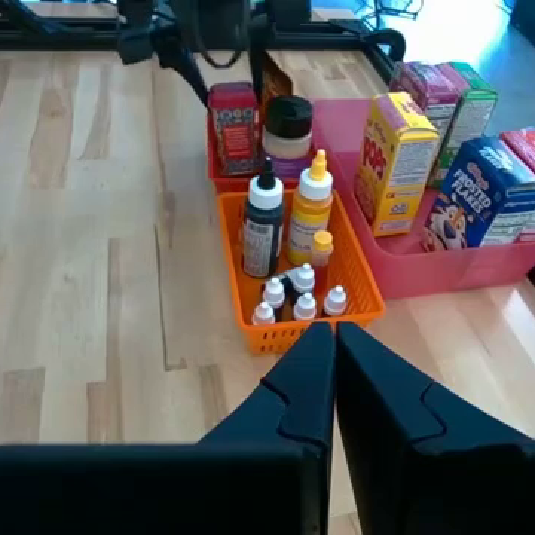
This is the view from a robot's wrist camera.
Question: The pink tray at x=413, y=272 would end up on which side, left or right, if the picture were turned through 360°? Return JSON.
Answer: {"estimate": "right"}

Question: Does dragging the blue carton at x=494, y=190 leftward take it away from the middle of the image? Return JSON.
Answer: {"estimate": "no"}

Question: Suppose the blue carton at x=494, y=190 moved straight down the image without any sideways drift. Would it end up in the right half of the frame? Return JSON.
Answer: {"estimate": "yes"}

